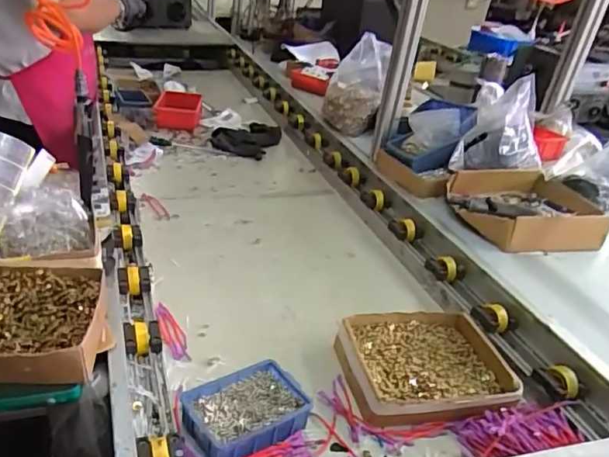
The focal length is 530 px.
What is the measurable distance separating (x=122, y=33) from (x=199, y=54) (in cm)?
37.7

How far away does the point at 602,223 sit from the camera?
102.4cm

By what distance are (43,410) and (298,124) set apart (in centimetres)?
124.4

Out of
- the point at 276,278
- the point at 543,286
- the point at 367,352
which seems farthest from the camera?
the point at 276,278

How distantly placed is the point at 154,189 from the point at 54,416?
0.753m

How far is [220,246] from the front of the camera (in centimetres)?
112.3

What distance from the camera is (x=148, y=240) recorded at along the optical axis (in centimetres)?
106.6

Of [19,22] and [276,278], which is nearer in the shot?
[276,278]

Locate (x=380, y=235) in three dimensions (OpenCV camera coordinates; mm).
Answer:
(154, 19, 1142)

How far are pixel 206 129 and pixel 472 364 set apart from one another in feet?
3.922

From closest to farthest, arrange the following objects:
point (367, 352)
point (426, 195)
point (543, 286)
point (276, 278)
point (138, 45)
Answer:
point (367, 352), point (543, 286), point (276, 278), point (426, 195), point (138, 45)

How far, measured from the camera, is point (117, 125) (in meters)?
1.506

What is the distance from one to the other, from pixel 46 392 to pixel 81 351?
6.9 centimetres

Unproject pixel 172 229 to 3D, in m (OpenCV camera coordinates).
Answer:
(-0.289, 0.004, 1.136)

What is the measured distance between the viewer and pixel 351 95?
1518 mm

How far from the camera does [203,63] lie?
2.621m

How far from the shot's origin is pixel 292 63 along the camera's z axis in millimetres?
1949

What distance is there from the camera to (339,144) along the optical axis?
1473 mm

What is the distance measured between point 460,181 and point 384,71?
45.1cm

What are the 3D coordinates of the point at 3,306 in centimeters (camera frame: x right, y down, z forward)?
(-38.9, 10.0, 64.1)

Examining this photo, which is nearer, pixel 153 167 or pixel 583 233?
pixel 583 233

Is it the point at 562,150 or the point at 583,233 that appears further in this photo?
the point at 562,150

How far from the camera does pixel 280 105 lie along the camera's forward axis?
1842mm
